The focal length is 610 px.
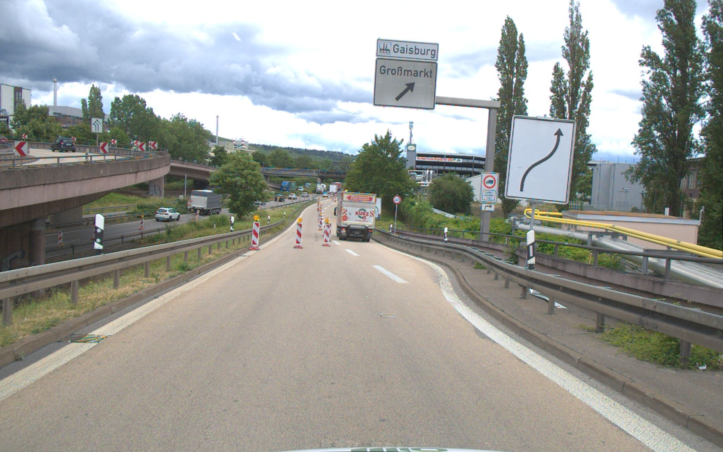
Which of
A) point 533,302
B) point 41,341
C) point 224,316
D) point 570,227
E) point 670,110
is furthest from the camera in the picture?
point 670,110

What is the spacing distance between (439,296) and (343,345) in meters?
5.74

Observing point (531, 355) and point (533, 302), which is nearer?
point (531, 355)

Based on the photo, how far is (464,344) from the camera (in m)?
7.90

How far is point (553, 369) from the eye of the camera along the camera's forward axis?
21.8ft

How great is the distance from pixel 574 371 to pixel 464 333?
2272 millimetres

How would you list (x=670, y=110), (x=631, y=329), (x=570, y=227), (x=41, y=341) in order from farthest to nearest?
(x=670, y=110) → (x=570, y=227) → (x=631, y=329) → (x=41, y=341)

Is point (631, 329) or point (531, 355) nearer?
point (531, 355)

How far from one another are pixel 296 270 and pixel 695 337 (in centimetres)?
1325

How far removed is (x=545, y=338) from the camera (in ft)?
25.7

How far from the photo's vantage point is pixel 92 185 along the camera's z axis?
2589 centimetres

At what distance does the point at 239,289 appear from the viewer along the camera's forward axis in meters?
13.1

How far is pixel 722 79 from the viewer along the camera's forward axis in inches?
2175

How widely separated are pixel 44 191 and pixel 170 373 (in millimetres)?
18687

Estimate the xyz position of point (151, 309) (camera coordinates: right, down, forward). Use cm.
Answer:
(-355, 136, 999)

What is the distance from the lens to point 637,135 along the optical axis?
239 ft

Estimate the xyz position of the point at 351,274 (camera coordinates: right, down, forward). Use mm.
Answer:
(-466, 1422, 17324)

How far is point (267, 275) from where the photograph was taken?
16548 mm

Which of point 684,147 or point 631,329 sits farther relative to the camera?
point 684,147

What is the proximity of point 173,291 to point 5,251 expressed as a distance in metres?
22.2

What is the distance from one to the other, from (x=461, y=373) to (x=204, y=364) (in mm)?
2697

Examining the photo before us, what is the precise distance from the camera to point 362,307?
1096 cm

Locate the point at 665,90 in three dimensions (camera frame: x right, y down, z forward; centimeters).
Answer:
(3303, -1385, 6733)
